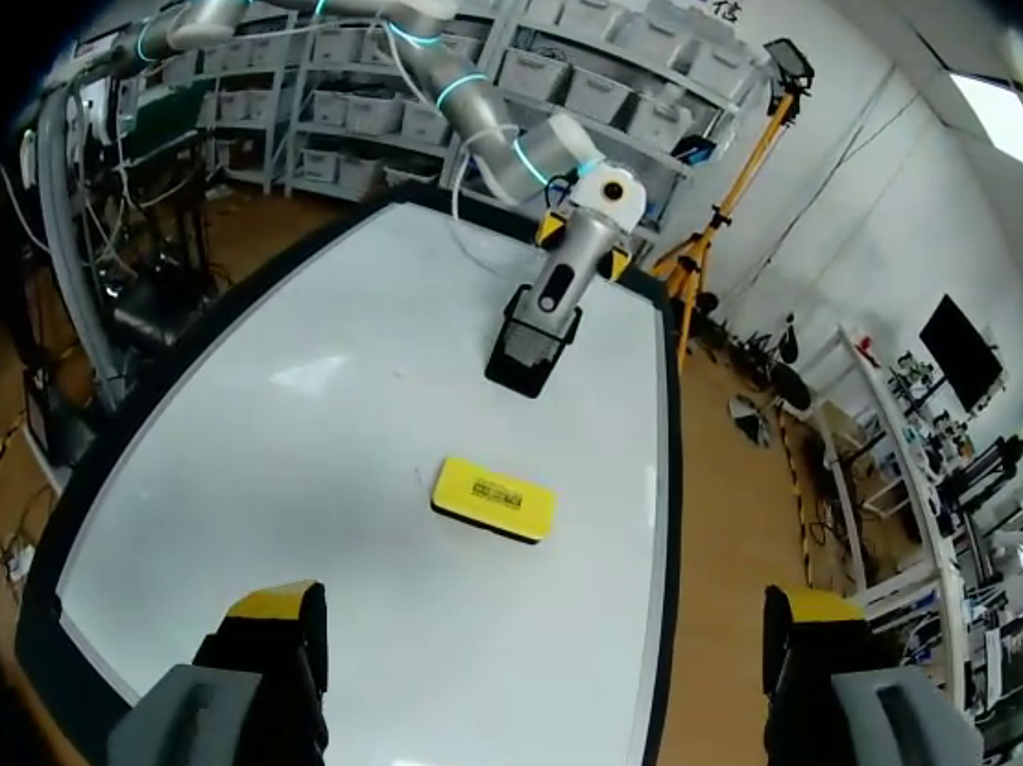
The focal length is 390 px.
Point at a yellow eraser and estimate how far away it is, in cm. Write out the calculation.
Position in the image: (492, 501)
Opposite edges: (438, 482), (550, 521)
Apparent size = sqrt((550 - 438)^2 + (521 - 482)^2) = 119 px
True size ≈ 10.6 cm
Depth = focal length * true size / apparent size = 390 * 10.6 / 119 = 34.7 cm
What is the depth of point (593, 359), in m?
0.56
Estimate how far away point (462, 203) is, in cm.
74.6
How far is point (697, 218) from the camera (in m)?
2.09
